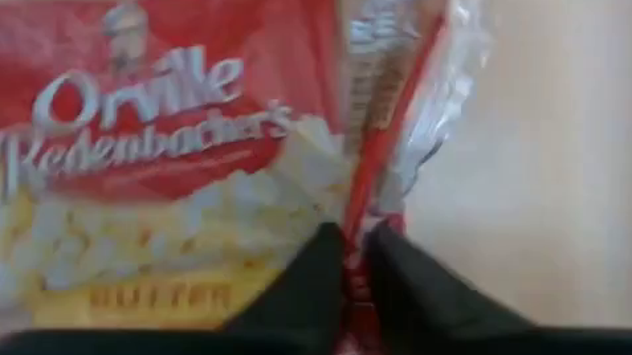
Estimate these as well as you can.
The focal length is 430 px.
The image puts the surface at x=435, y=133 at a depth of 4 inches.
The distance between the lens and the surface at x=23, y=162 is 4 inches.
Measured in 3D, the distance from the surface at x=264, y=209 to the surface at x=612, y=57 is 4 inches.
